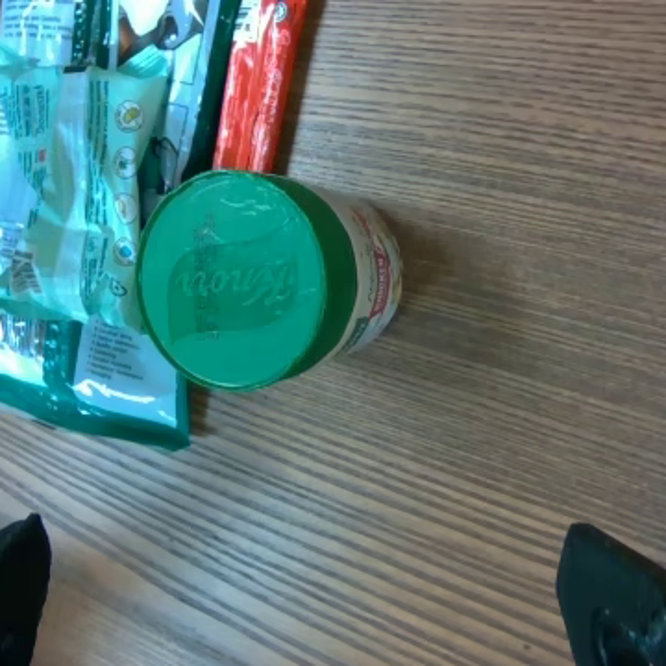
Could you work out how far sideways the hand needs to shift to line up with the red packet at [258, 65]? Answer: 0.8 inches to the left.
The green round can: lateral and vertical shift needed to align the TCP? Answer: 0.4 inches to the left, then 0.6 inches up.
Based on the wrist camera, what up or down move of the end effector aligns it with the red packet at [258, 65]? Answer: 2.7 inches up.
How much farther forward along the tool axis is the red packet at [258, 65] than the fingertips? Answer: 7.6 inches.
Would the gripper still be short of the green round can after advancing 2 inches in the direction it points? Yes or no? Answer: Yes.
